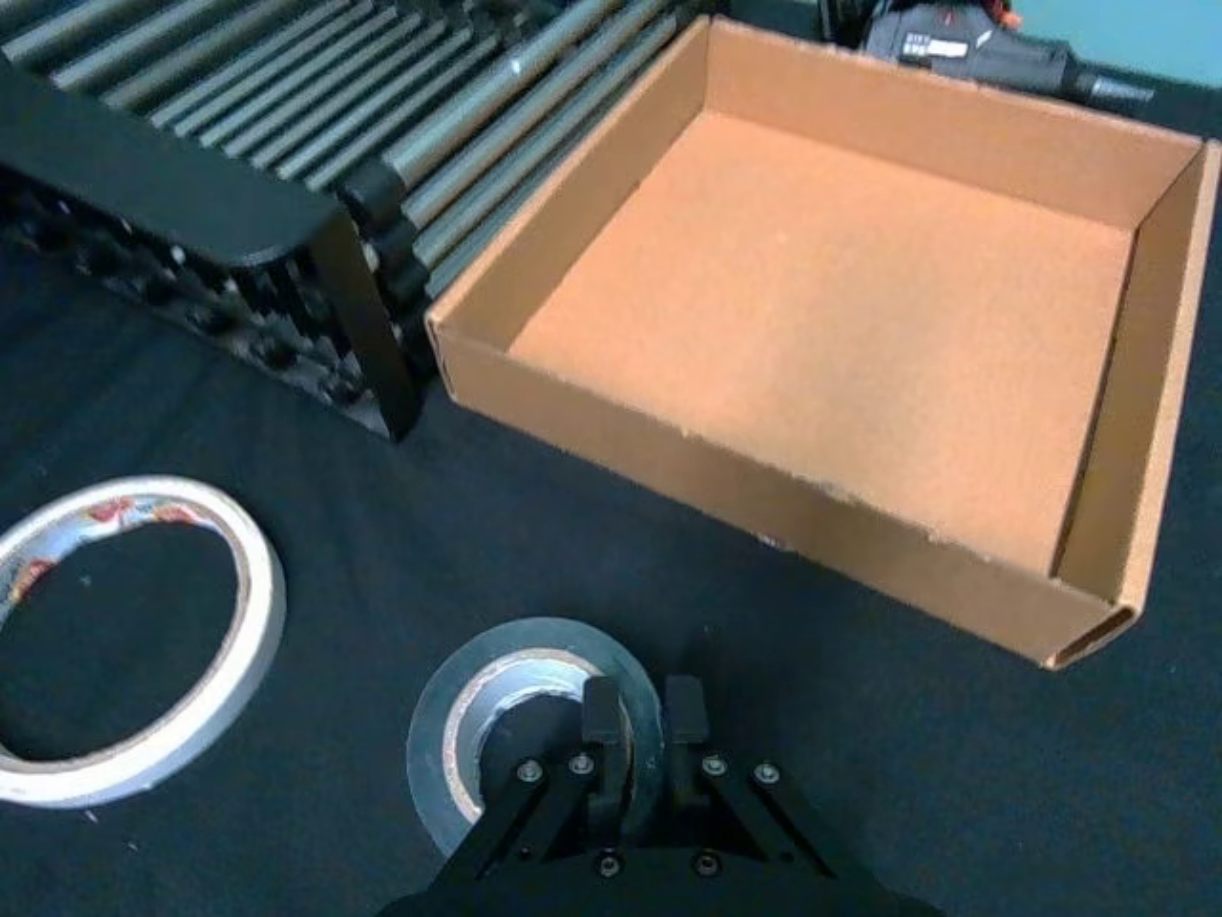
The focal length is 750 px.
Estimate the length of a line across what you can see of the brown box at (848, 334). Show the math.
True size ~ 20.2 cm
Opposite edges: (491, 245), (1176, 416)
Apparent size = sqrt((1176 - 491)**2 + (416 - 245)**2) = 706 px
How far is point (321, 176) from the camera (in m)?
0.31
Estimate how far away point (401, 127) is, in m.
0.33
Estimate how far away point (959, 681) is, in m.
0.20
